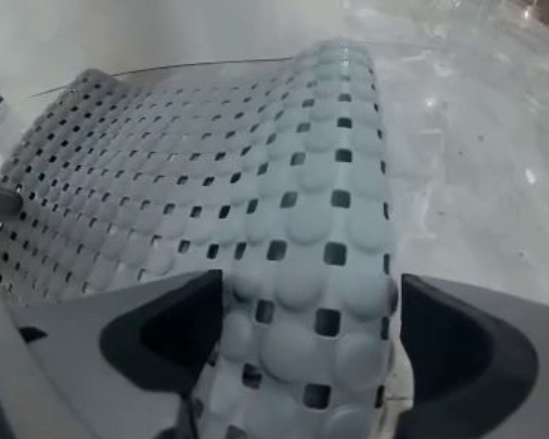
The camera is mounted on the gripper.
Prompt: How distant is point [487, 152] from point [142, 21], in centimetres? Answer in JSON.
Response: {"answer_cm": 48.6}

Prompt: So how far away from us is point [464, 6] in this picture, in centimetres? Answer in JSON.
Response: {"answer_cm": 29.7}

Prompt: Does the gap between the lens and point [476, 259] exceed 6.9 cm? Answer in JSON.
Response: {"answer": true}

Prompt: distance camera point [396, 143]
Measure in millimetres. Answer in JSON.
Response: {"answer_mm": 165}

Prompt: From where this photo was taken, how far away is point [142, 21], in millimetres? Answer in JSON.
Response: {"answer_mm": 243}

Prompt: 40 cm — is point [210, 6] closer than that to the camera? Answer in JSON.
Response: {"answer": true}

